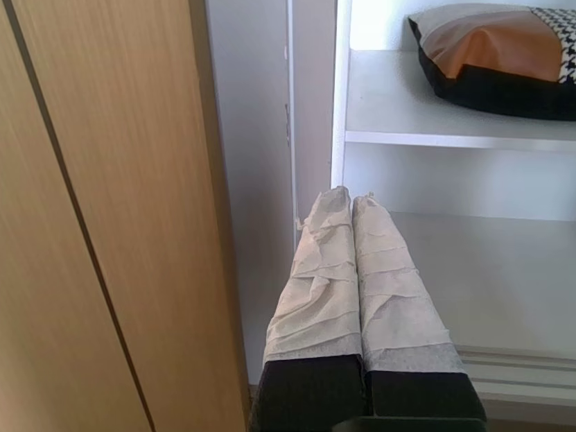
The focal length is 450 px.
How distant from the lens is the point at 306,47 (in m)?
0.49

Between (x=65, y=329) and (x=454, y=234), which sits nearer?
(x=65, y=329)

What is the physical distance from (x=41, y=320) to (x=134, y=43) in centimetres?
34.2

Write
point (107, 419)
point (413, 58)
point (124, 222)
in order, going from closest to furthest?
1. point (124, 222)
2. point (107, 419)
3. point (413, 58)

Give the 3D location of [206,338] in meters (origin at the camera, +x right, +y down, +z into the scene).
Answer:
(-0.097, 0.145, 0.543)

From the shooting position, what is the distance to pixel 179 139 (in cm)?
40.8

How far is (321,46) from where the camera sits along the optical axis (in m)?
0.49

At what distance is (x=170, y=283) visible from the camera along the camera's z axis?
49.7 cm

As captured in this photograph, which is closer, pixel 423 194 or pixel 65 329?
pixel 65 329

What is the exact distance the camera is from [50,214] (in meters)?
0.45

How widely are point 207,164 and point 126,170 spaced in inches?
2.93

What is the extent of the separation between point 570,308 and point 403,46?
0.67 m

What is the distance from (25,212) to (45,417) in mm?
349

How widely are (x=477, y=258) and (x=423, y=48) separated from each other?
540 millimetres

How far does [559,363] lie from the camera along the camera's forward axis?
0.83 meters

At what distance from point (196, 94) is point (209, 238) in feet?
0.49

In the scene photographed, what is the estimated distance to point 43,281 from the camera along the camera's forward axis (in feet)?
1.62

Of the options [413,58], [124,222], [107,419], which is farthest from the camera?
[413,58]

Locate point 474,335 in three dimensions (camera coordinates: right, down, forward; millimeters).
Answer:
(371, 238, 885)

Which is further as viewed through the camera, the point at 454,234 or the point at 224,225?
the point at 454,234

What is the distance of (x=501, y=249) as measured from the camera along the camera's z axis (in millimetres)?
1102

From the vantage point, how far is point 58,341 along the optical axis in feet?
1.79

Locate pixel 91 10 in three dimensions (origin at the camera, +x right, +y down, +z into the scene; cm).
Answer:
(-14.8, -15.5, 35.0)
